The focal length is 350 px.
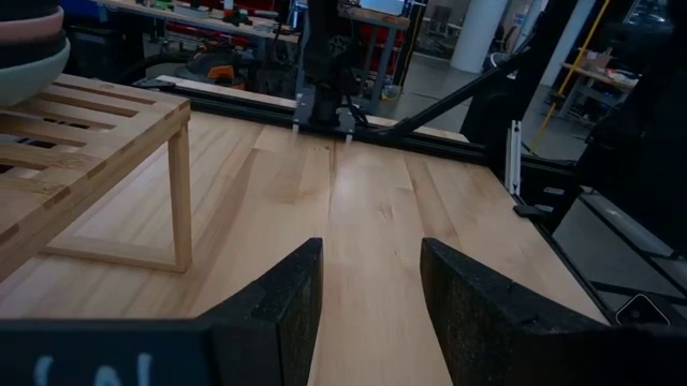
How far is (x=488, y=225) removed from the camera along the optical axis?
53.3cm

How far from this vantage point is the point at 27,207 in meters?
0.13

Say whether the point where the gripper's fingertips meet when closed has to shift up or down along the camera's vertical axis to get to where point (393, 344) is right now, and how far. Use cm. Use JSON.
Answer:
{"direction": "down", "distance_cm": 11.5}

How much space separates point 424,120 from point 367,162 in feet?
0.54

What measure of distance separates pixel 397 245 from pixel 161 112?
307 millimetres

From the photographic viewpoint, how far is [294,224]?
1.429 ft

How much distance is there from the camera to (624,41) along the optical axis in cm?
395.1

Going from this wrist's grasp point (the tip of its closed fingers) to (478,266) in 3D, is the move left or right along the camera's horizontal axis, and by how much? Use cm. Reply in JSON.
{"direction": "right", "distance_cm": 2.2}

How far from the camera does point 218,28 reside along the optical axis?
2.69m

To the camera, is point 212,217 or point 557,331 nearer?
point 557,331

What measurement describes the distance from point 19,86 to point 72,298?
19.7 cm

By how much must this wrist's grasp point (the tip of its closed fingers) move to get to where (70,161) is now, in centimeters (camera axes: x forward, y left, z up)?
(5.4, 14.1, 3.6)

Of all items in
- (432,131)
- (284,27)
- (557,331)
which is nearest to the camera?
(557,331)

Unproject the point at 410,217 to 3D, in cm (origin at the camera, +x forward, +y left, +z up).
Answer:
(50.7, -9.4, -3.0)

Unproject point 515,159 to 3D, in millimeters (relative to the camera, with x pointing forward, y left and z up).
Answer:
(678, -333, 74)

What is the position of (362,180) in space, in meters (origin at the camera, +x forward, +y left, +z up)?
(0.573, -0.027, 0.027)

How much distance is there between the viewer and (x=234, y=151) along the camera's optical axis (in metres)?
0.57

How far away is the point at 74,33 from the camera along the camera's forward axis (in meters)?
2.44

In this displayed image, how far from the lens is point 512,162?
2.219ft

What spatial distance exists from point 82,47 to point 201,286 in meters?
3.01

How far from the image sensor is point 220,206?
1.433 feet

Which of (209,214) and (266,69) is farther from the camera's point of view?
(266,69)

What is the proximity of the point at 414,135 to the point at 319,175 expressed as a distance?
29.2 centimetres

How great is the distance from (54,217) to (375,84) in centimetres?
326.4

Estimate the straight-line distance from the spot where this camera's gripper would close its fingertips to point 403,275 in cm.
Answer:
30.2

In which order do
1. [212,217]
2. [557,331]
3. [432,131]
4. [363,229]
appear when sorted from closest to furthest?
1. [557,331]
2. [212,217]
3. [363,229]
4. [432,131]

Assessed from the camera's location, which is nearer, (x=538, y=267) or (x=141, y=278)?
(x=141, y=278)
